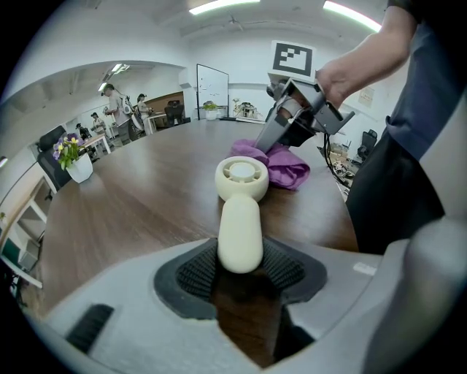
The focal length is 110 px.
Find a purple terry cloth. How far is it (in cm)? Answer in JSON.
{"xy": [281, 165], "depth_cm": 17.0}
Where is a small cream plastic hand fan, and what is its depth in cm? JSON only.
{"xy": [241, 183], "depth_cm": 11.5}
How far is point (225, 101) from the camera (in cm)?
265.3
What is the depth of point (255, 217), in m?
0.101
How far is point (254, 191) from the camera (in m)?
0.116
